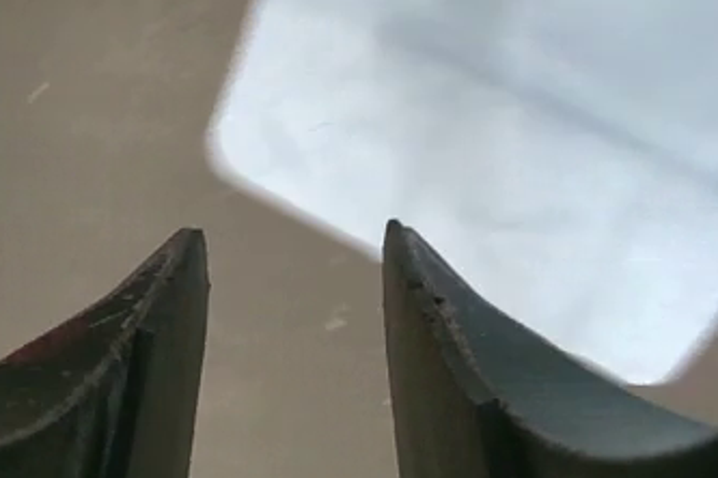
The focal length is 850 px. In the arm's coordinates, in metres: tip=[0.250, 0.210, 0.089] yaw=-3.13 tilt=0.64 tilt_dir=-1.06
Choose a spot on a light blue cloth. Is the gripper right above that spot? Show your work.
Light blue cloth: pixel (587, 18)
Spot straight below the gripper: (400, 115)
Error right in the picture ≈ 0.044 m
Error up in the picture ≈ 0.029 m
Picture right, in the arm's axes = (cos(yaw), sin(yaw)) = (cos(-3.13), sin(-3.13)) = (-1.000, -0.012)
Picture up, in the arm's axes = (-sin(yaw), cos(yaw)) = (0.012, -1.000)
Move = error right × picture right + error up × picture up = 0.044 × (-1.000, -0.012) + 0.029 × (0.012, -1.000) = (-0.044, -0.030) m
Goal = tip + move = (0.250, 0.210) + (-0.044, -0.030) = (0.206, 0.180) m
Distance to move = √((-0.044)² + (-0.030)²) = 0.053 m
Lined up (within 0.02 m)? 0.053 ≥ 0.02, so no
